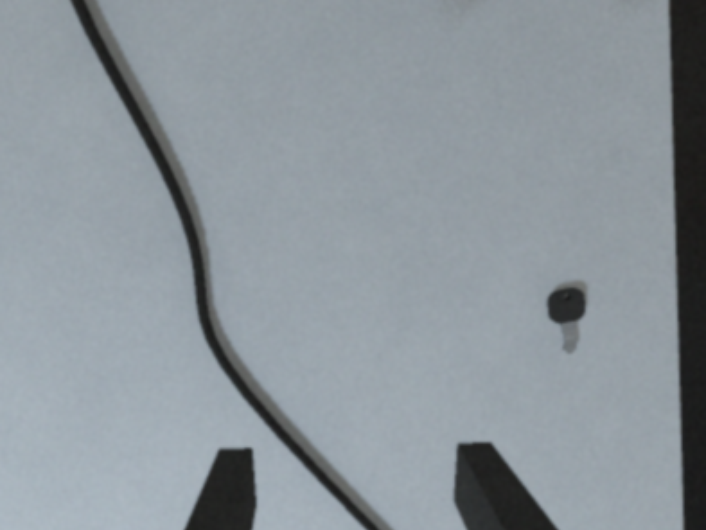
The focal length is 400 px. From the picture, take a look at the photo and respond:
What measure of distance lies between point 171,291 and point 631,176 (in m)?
0.257

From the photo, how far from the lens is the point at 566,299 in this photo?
9.49 inches

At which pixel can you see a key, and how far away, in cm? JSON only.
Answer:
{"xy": [566, 313], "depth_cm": 24.1}

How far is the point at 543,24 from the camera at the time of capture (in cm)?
21.2

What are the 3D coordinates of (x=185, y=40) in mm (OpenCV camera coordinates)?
(-83, -110, 194)

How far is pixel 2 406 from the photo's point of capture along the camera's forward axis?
0.718 feet

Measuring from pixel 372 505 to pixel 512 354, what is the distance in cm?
13.2

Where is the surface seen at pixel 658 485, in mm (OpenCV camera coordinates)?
(194, 143, 275)

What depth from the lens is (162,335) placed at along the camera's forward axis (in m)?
0.221

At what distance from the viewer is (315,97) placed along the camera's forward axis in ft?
0.677

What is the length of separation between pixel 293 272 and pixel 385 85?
0.352ft

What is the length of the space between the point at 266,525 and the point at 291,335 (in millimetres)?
135

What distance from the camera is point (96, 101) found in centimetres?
19.4

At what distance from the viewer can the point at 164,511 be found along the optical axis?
243mm

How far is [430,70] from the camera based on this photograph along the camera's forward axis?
210 mm
